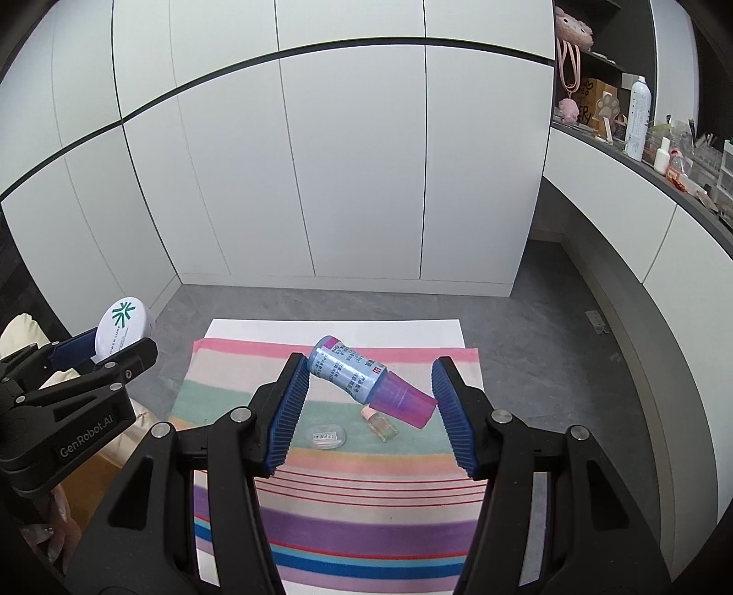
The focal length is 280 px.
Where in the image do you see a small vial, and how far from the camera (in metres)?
(380, 424), 0.380 metres

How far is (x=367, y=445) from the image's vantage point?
1.221 ft

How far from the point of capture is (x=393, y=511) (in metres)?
0.291

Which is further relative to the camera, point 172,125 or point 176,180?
point 176,180

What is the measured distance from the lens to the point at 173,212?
111.4 cm

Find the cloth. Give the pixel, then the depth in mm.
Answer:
[344,504], 304 mm

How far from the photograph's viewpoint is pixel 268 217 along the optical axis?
3.594 feet

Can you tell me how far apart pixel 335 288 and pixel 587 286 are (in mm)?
1381

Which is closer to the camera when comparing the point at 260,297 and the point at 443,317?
the point at 443,317

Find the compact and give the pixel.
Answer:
(122, 327)

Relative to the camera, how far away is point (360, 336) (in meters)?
0.533

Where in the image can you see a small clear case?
(326,436)

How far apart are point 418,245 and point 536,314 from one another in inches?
25.04

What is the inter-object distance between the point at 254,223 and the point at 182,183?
0.411m

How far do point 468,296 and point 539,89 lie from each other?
3.057 ft

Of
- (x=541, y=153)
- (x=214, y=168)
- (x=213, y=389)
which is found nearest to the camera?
(x=213, y=389)

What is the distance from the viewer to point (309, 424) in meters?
0.402

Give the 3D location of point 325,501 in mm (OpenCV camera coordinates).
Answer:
(-58, 294, 307)

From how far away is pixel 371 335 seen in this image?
1.750 feet

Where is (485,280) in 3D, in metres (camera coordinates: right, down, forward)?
(0.521, -0.038, 1.179)

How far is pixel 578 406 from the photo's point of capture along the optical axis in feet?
2.515
